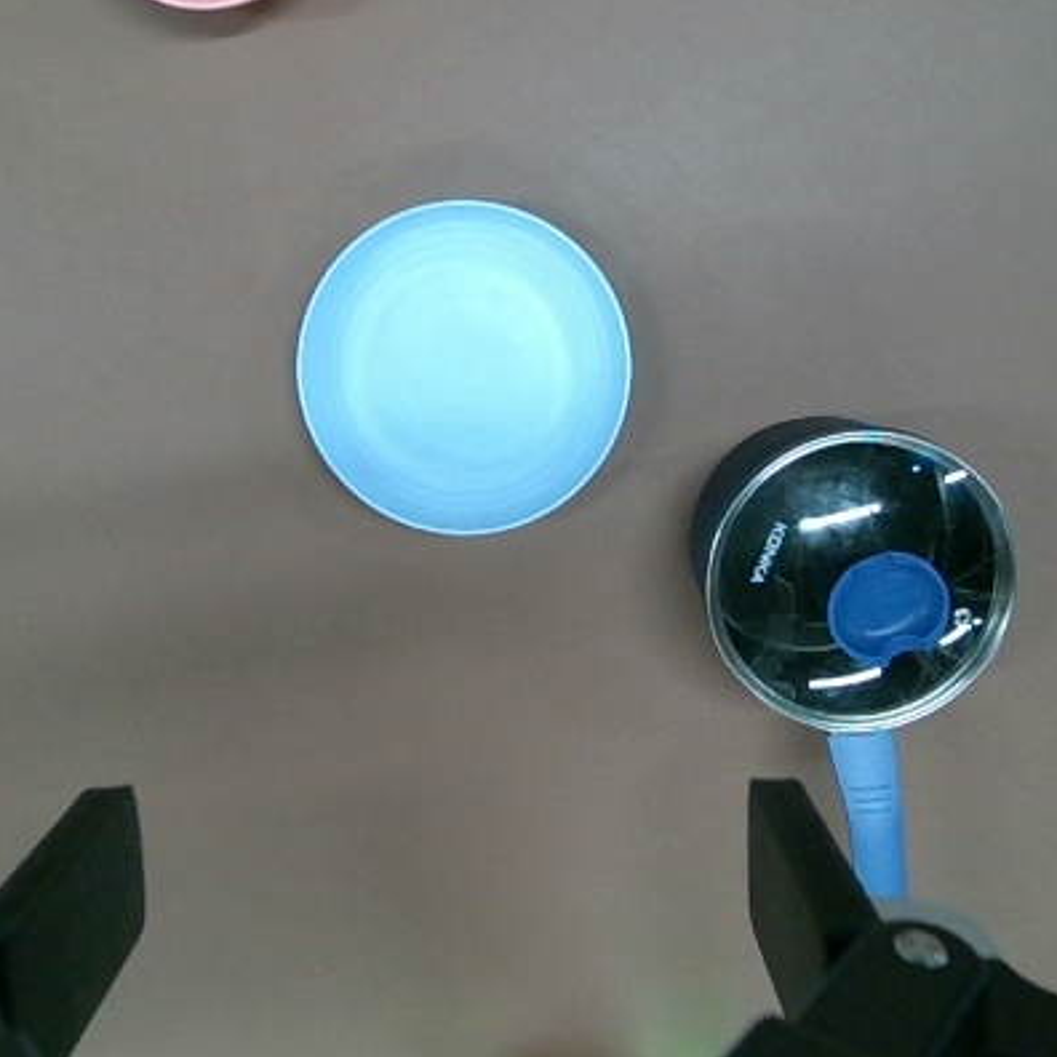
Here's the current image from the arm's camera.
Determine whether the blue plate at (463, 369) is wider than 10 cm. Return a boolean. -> true
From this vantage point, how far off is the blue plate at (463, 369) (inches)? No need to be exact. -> Estimated at 25 in.
